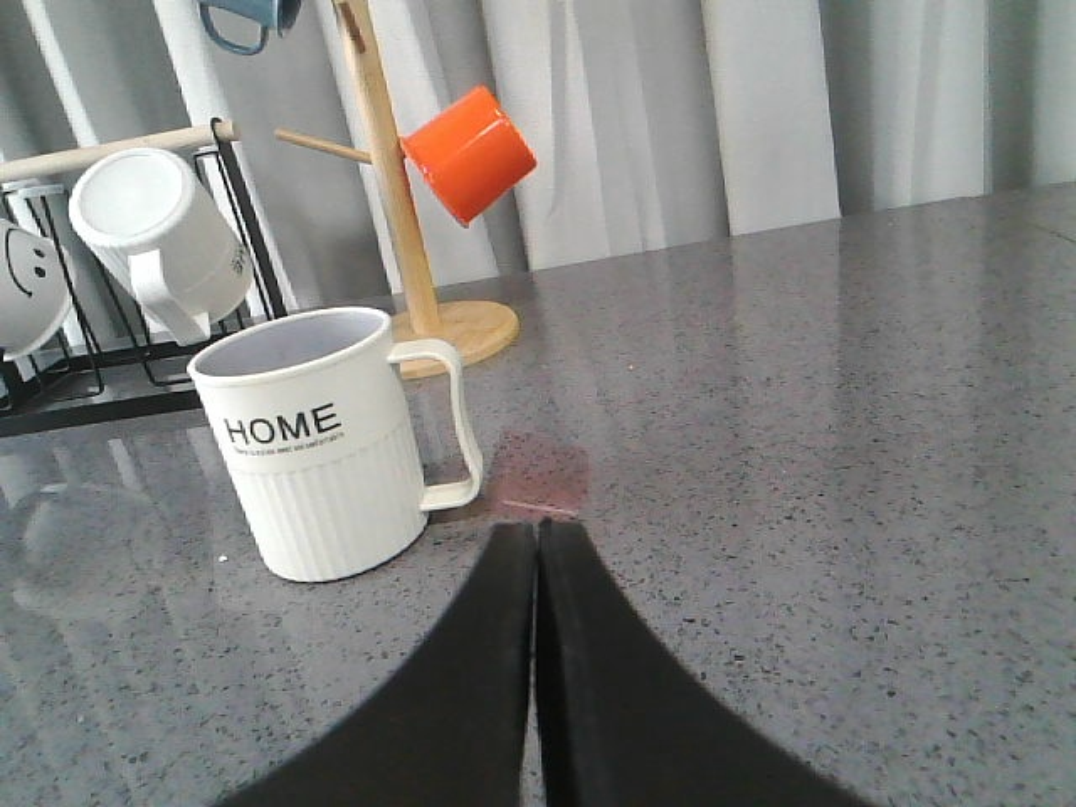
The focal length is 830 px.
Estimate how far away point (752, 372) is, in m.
0.471
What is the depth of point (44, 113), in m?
0.748
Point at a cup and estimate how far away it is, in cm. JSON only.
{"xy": [323, 441], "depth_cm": 32.3}
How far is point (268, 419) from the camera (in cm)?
31.6
